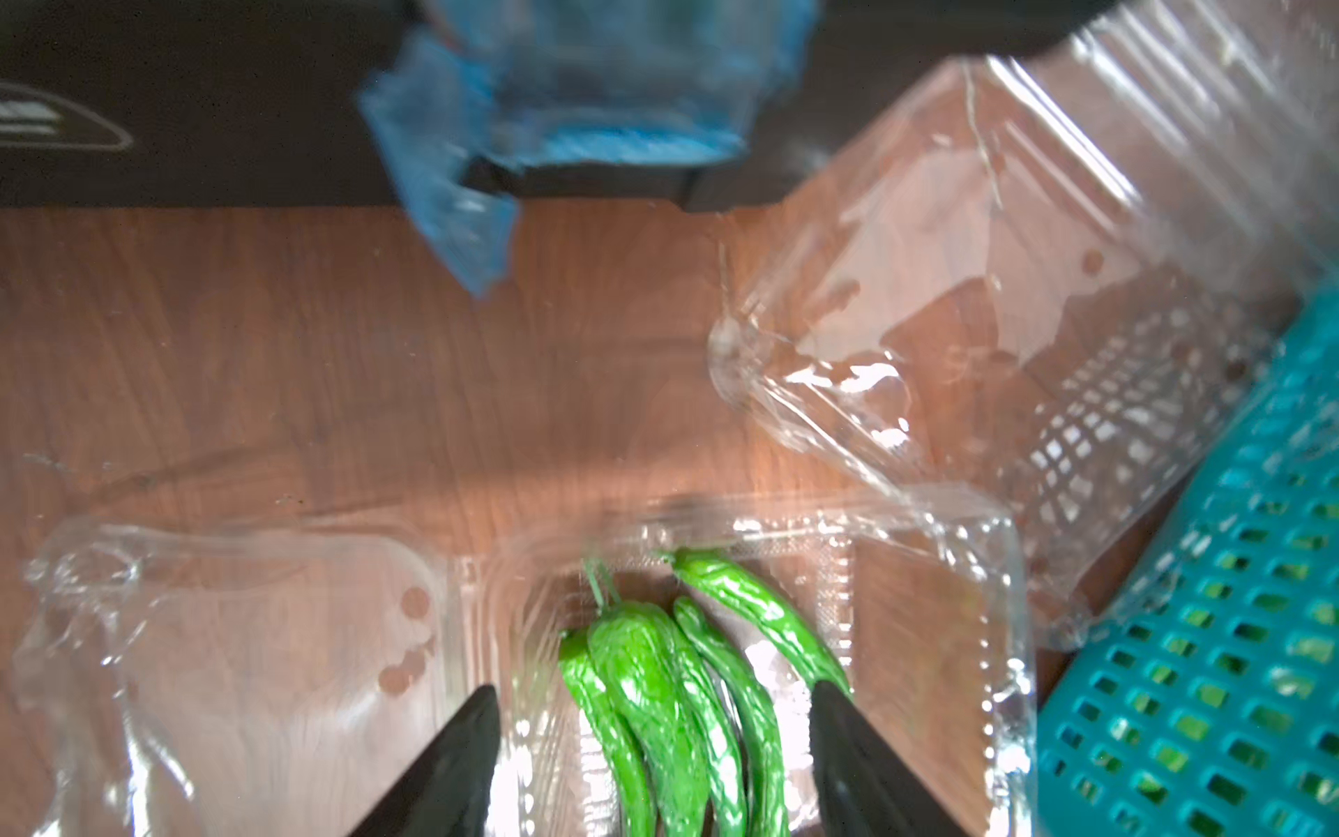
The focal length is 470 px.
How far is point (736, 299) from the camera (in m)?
0.157
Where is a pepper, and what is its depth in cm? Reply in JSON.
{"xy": [704, 568], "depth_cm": 14.7}
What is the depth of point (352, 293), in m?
0.141
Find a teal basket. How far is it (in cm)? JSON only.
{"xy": [1188, 739], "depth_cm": 14.0}
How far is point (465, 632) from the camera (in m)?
0.151
